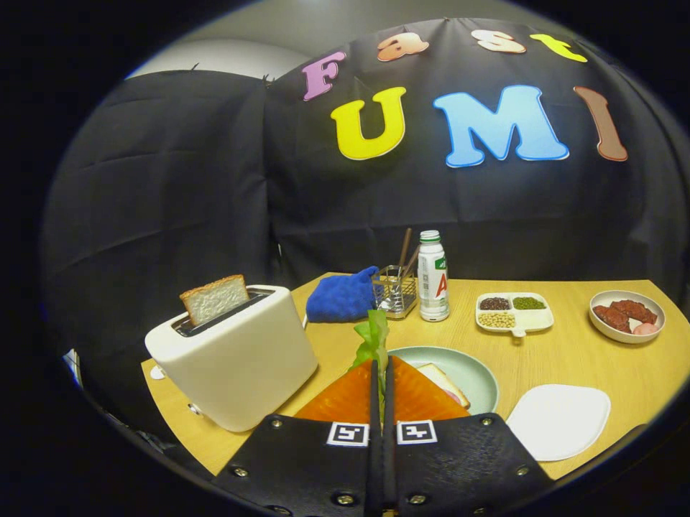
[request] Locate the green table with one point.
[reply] not found
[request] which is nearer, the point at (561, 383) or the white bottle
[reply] the point at (561, 383)
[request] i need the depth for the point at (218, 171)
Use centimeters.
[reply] 90.4 cm
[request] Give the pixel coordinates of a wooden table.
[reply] (563, 352)
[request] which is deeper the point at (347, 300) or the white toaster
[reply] the point at (347, 300)
